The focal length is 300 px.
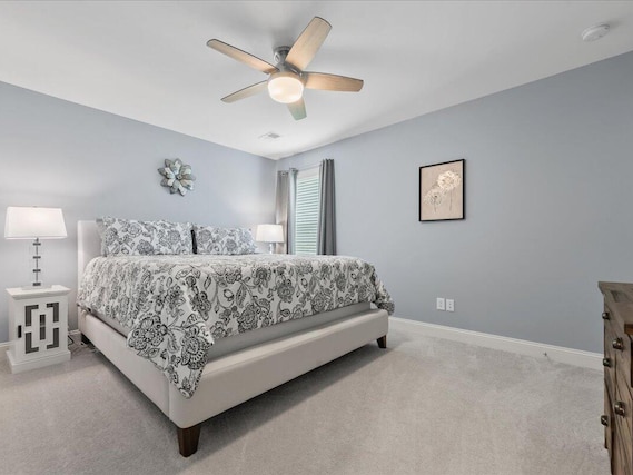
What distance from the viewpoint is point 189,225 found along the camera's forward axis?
3.54 meters

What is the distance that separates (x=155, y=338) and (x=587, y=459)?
211 cm

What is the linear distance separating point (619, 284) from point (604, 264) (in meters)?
1.47

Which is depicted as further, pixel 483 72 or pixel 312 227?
pixel 312 227

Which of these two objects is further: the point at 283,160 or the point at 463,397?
the point at 283,160

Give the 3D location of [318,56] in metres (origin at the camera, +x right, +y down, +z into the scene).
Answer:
(0.02, -1.39, 2.33)

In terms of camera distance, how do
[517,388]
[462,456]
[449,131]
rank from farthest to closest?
[449,131]
[517,388]
[462,456]

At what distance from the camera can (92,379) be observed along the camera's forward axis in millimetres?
2150

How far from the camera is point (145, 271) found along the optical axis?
181 cm

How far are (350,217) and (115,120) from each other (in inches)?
116

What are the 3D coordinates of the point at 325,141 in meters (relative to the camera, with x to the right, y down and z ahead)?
(0.12, -1.35, 4.28)

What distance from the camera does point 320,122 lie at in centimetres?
360

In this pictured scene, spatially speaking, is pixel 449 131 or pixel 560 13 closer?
pixel 560 13

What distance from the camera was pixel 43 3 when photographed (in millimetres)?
1808

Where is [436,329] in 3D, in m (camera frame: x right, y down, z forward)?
(1.26, 0.97, 3.18)

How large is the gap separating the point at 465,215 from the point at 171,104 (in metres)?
3.18

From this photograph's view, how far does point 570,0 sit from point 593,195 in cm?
140

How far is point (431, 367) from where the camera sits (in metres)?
2.38

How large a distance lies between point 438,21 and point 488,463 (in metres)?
2.48

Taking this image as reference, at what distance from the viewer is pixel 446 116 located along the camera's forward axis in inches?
125

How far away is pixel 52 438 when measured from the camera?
151 cm

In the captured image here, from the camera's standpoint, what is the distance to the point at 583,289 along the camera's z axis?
2.41m

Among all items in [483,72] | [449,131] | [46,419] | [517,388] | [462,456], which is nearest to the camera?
[462,456]
